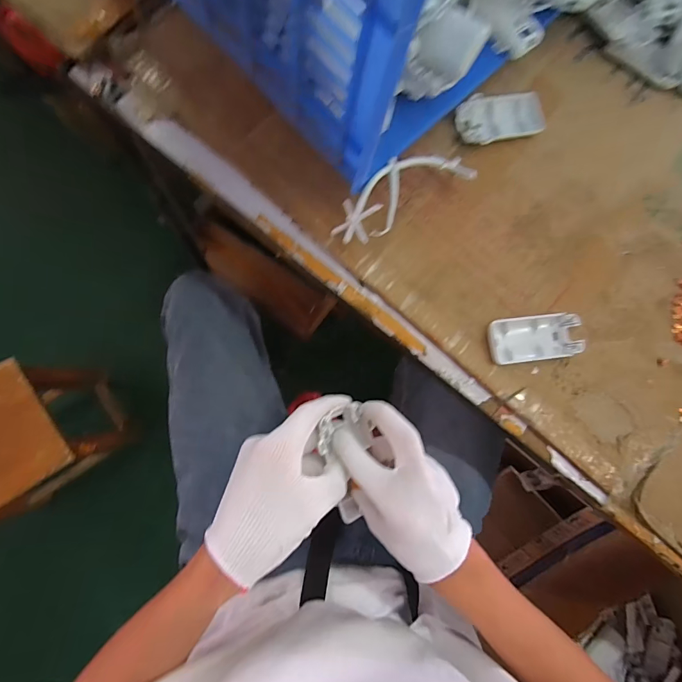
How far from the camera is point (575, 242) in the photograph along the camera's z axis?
429mm

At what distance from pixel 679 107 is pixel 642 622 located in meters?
0.792

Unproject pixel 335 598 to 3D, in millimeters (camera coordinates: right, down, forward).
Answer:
(-6, 261, 395)

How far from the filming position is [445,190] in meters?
0.422

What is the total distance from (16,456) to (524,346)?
794mm

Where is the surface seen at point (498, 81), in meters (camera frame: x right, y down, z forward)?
(0.179, -0.296, 0.441)

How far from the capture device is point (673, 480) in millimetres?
400

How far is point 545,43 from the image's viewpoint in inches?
17.93

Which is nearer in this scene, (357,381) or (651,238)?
(651,238)

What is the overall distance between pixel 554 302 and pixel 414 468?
254 millimetres

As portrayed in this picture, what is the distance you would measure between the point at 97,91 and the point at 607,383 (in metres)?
0.613

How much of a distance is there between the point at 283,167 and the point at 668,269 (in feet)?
1.437

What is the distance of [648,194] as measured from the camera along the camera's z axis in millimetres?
436

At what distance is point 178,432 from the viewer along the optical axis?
0.504 meters

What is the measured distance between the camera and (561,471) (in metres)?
0.399

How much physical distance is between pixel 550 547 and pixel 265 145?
0.808 meters

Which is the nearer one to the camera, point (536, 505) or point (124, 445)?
point (536, 505)

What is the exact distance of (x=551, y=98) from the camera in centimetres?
44.9

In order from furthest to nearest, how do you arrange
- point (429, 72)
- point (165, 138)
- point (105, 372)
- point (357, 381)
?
1. point (357, 381)
2. point (105, 372)
3. point (165, 138)
4. point (429, 72)

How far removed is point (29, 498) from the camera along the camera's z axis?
0.835m

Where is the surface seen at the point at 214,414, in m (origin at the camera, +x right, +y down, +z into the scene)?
(-0.159, 0.092, 0.492)

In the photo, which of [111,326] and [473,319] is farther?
[111,326]

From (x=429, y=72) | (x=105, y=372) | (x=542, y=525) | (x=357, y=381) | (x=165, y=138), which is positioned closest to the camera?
(x=429, y=72)
